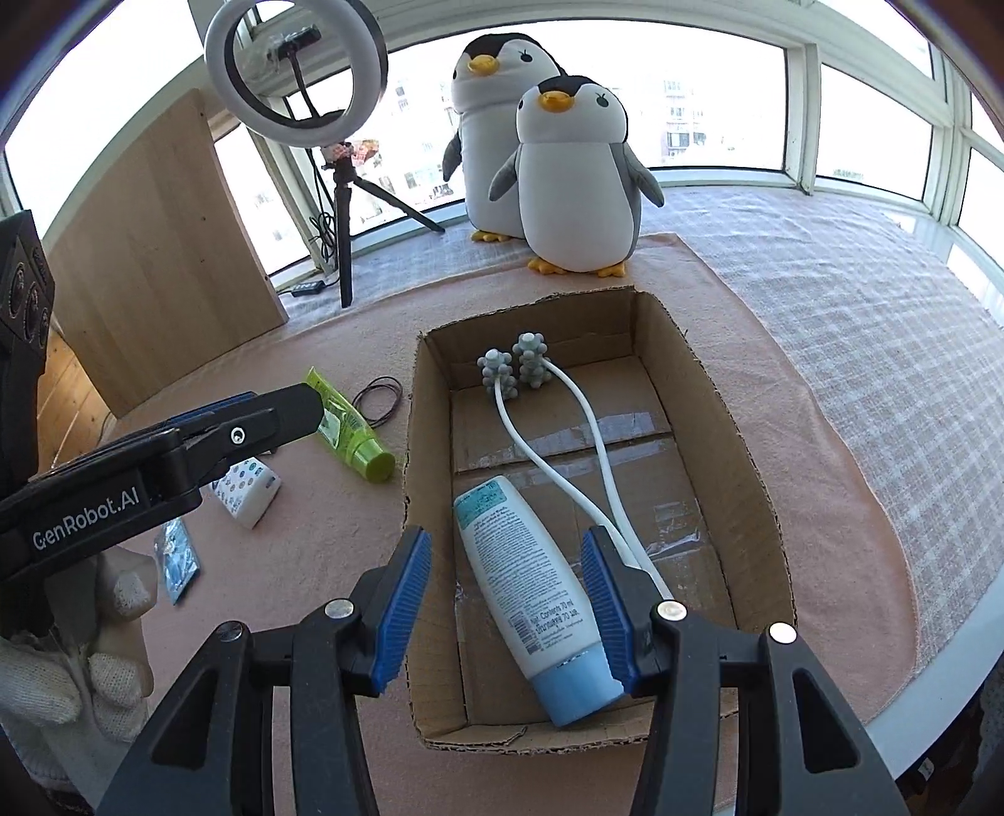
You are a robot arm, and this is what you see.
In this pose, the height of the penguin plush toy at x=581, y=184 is 7.3 in.
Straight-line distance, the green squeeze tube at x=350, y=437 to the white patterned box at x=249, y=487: 4.1 in.
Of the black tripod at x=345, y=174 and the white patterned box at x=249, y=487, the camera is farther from the black tripod.
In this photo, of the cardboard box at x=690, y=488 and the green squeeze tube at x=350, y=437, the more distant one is the green squeeze tube.
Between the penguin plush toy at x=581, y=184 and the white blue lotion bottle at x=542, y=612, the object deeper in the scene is the penguin plush toy.
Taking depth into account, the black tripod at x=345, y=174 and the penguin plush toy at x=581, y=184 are 12.0 in apart.
